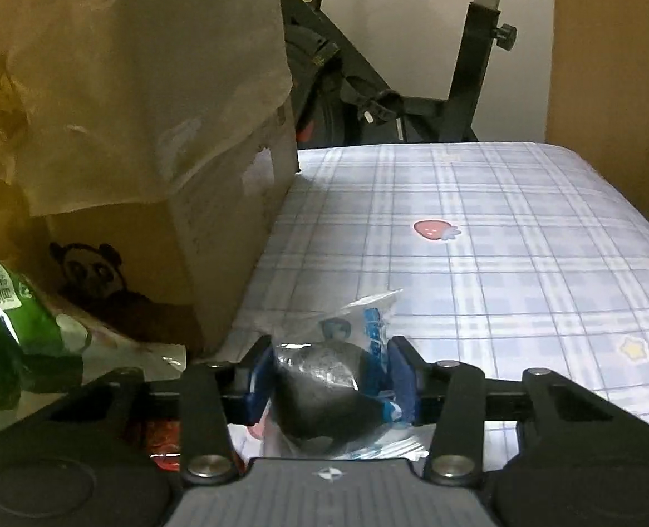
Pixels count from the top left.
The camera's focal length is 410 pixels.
Quick one: the cardboard box at (111, 97) or the point at (627, 24), which is farther out from the camera?
I'd go with the point at (627, 24).
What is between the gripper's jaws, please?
A clear plastic package with dark contents
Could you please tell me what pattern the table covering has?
A plaid check pattern
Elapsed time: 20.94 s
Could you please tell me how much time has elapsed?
The elapsed time is 20.94 s.
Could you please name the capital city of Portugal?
Lisbon
How far from the camera would you say the point at (386, 114) is?
Somewhere near 77.1cm.
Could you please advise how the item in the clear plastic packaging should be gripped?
Gently, without tearing the plastic
please estimate depth for the cloth at (501, 265)
It's 23.4cm away.
i need the depth for the point at (547, 182)
Maybe 32.0cm.
